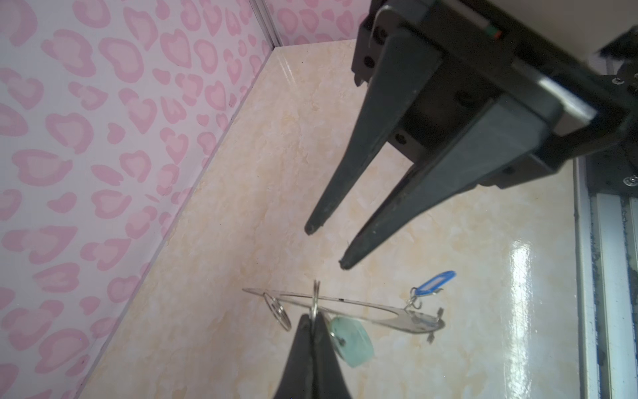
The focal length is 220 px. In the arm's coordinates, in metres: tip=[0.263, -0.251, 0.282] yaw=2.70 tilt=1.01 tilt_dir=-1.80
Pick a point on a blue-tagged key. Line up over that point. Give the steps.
Blue-tagged key: pixel (435, 283)
Going straight down, the gripper lands at: (373, 328)
Error right in the image ≈ 0.096 m
Error up in the image ≈ 0.054 m
Image right, in the arm's axes = (cos(yaw), sin(yaw)) = (cos(2.70), sin(2.70)) = (-0.904, 0.427)
Image up, in the arm's axes = (-sin(yaw), cos(yaw)) = (-0.427, -0.904)
Move = error right * image right + error up * image up = 0.096 * (-0.904, 0.427) + 0.054 * (-0.427, -0.904) = (-0.110, -0.008) m
Goal = tip + move = (0.263, -0.251) + (-0.110, -0.008) = (0.153, -0.259) m
Distance to move = sqrt((-0.110)^2 + (-0.008)^2) = 0.110 m
Lined up already (within 0.02 m)? 0.110 >= 0.02, so no
